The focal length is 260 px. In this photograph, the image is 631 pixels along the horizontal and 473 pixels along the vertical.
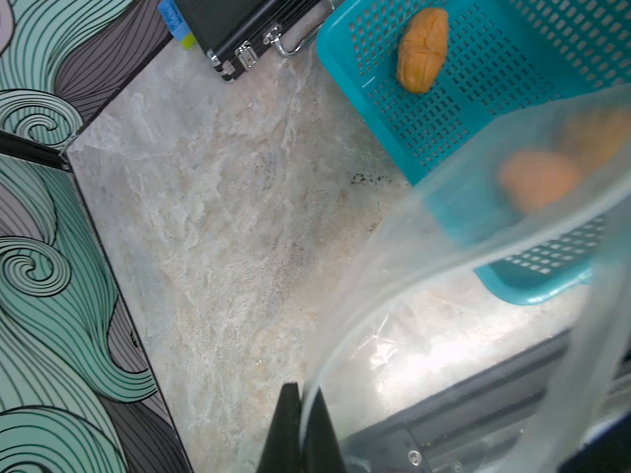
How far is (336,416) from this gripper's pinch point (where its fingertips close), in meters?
0.351

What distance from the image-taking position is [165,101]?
1.595 feet

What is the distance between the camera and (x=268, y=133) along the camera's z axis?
434mm

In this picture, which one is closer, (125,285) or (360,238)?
(360,238)

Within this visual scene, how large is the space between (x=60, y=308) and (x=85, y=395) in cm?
14.9

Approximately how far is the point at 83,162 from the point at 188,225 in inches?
11.77

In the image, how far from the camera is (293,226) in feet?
1.367

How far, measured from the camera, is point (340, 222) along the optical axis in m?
0.401

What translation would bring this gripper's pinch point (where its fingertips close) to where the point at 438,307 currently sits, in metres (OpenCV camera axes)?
(0.170, 0.037, 0.272)

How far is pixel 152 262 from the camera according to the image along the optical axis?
18.58 inches

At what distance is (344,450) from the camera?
1.230ft

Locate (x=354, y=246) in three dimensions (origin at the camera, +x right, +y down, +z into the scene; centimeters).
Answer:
(5.5, 1.5, 39.4)

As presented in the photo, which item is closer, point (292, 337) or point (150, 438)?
point (292, 337)

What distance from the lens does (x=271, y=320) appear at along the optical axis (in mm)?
415

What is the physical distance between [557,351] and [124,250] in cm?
68.6

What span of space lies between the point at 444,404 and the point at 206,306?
14.99 inches

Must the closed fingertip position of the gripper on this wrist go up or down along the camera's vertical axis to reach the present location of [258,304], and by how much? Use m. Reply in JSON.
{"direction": "down", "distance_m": 0.052}

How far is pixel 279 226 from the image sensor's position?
42.1cm

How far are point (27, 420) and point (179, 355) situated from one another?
0.197 metres

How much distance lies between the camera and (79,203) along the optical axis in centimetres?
57.1

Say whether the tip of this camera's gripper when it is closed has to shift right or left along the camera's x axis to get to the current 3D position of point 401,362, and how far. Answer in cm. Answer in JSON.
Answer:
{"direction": "right", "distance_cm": 12.4}

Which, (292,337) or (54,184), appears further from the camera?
(54,184)

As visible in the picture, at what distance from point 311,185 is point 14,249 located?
517mm

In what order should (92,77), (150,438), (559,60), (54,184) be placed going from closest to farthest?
1. (559,60)
2. (150,438)
3. (92,77)
4. (54,184)

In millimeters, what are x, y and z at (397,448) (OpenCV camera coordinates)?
(109, 267, 358)

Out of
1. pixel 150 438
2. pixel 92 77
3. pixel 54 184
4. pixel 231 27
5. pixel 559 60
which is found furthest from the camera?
pixel 54 184

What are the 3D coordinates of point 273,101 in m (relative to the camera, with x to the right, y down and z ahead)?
(-0.071, -0.208, 0.436)
